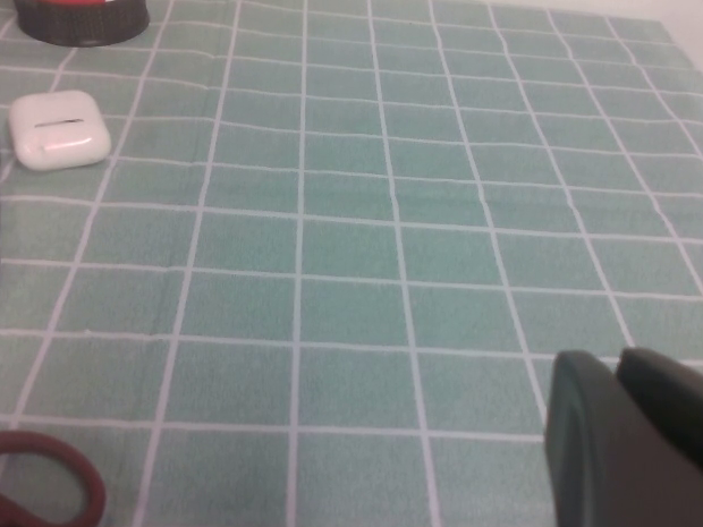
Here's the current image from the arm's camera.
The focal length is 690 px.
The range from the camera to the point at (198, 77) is 50.8 cm.
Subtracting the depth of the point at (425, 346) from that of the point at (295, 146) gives 12.3 cm.
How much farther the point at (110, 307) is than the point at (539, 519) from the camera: 6.1 cm.
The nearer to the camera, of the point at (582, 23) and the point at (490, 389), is the point at (490, 389).
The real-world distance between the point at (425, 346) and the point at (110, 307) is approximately 14.9 cm.
